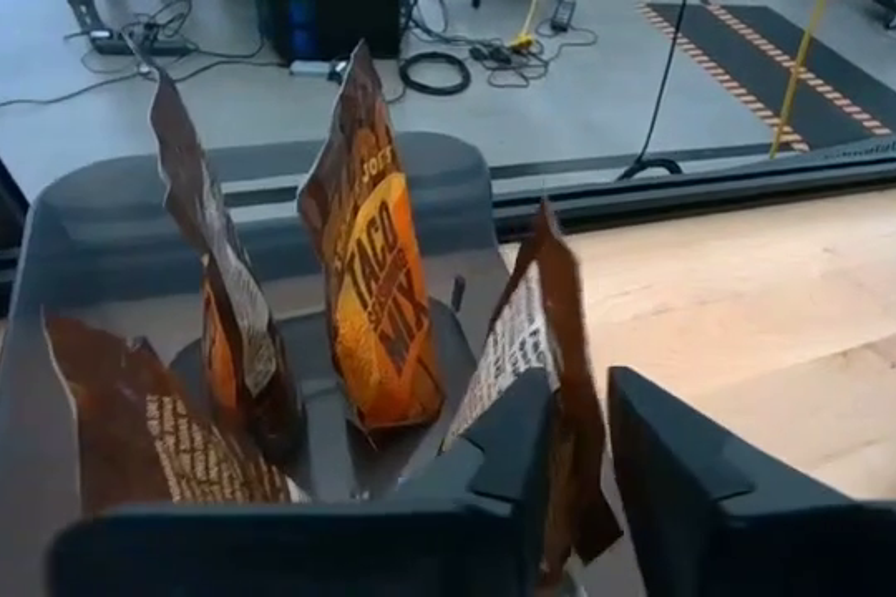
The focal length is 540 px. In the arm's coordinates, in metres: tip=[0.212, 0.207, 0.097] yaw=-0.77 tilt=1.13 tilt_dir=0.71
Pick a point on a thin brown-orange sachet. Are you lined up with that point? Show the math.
Thin brown-orange sachet: at (357, 218)
Going straight down, the gripper lands at: (571, 397)
Offset right in the picture ≈ -0.055 m
Offset up in the picture ≈ 0.058 m
Picture right, in the arm's axes = (cos(yaw), sin(yaw)) = (cos(-0.77), sin(-0.77)) = (0.718, -0.696)
Picture up, in the arm's axes = (-sin(yaw), cos(yaw)) = (0.696, 0.718)
Move = offset right * picture right + offset up * picture up = -0.055 * (0.718, -0.696) + 0.058 * (0.696, 0.718) = (0.001, 0.080) m
Goal = tip + move = (0.212, 0.207) + (0.001, 0.080) = (0.213, 0.287) m
Distance to move = sqrt(0.001^2 + 0.080^2) = 0.080 m
Lined up (within 0.02 m)? 0.080 >= 0.02, so no
